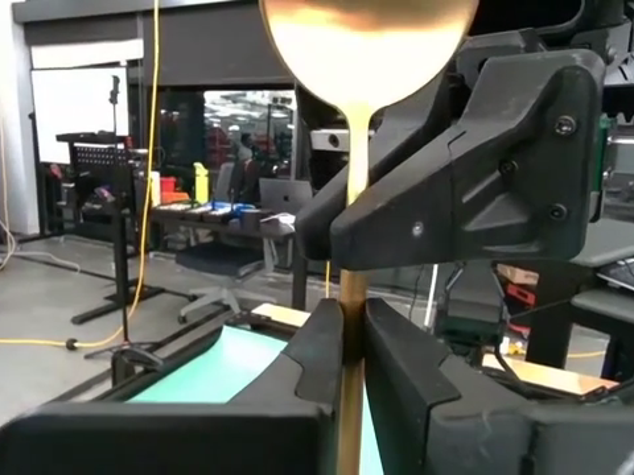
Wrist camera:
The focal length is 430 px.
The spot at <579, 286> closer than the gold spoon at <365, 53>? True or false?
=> False
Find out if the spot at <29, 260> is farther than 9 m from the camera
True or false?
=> False
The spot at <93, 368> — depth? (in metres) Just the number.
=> 2.35
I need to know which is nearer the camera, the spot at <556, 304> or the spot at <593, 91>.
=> spot at <593, 91>
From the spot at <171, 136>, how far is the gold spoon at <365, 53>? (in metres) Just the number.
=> 4.31
